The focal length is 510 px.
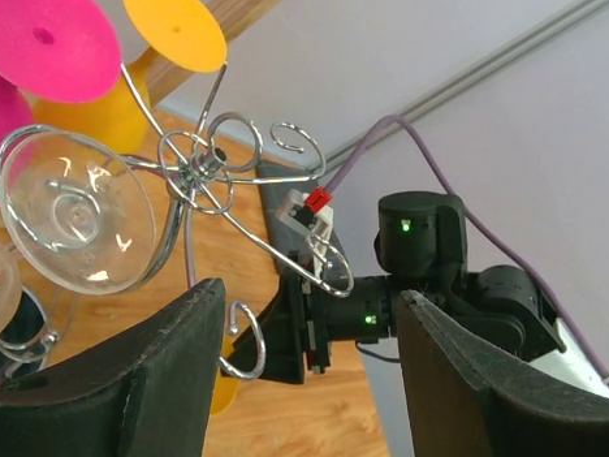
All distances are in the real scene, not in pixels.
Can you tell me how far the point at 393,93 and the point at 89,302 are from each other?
688 mm

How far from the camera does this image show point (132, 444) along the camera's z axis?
7.7 centimetres

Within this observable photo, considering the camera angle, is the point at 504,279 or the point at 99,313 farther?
the point at 99,313

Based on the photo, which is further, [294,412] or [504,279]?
[294,412]

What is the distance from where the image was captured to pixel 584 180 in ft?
2.744

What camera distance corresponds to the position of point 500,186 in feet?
3.018

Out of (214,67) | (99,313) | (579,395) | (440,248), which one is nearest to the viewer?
(579,395)

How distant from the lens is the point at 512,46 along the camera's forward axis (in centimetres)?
92.6

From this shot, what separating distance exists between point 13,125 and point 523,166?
0.831m

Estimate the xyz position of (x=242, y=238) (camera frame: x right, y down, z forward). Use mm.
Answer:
(-102, 17, 846)

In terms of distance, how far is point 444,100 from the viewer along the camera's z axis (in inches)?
39.61

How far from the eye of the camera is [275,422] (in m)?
0.718

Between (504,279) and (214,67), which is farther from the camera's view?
(504,279)

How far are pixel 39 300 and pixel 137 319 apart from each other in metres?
0.118

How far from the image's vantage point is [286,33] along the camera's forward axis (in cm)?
78.0

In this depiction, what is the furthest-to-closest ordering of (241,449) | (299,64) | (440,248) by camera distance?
1. (299,64)
2. (241,449)
3. (440,248)

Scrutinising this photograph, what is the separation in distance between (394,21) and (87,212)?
728mm

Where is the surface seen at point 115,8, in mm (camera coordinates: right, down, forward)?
(-247, -287, 664)

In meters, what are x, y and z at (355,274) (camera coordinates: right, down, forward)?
(0.108, 0.095, 1.063)

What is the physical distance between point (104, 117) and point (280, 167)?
66.5cm

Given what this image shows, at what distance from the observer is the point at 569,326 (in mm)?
432

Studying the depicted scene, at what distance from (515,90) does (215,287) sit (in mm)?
933

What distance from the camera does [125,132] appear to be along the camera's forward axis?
1.193 ft
